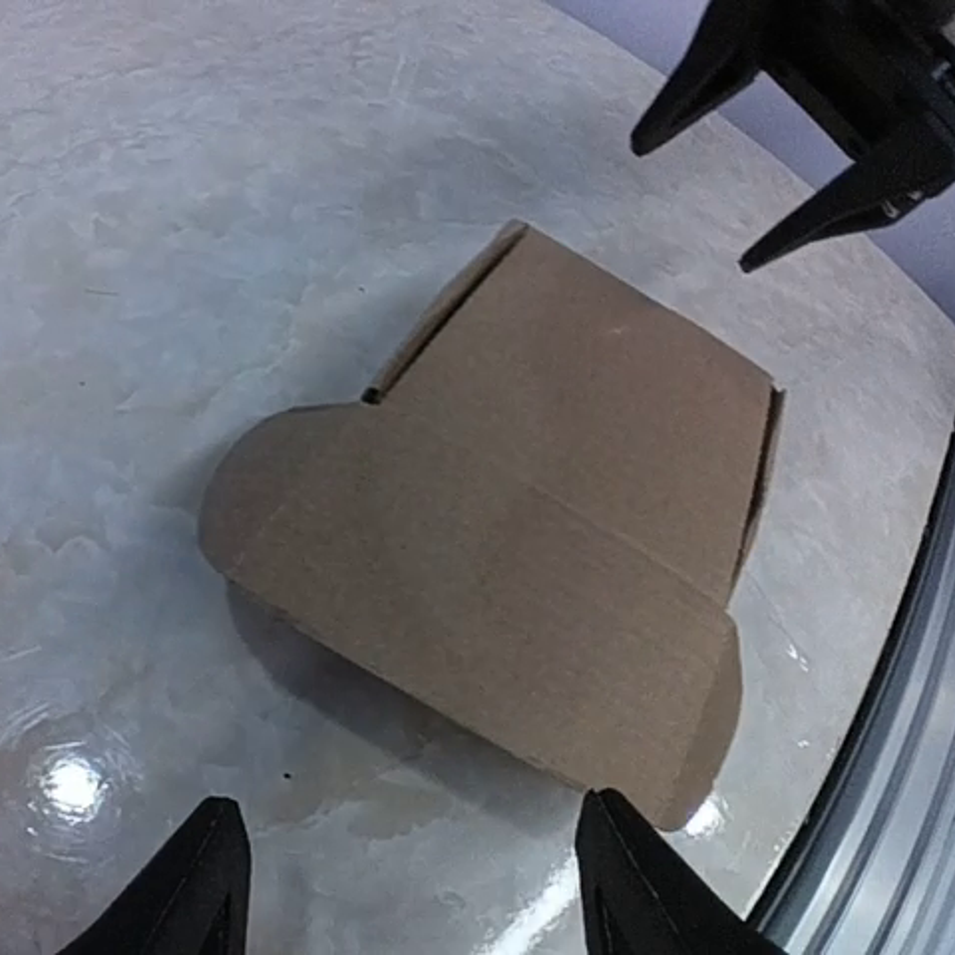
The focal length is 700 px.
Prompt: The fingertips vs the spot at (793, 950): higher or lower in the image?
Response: higher

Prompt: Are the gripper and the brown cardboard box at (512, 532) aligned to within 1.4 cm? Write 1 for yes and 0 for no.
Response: 0

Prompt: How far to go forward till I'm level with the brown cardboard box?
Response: 7.5 cm

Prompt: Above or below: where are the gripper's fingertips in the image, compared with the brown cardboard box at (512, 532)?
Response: below

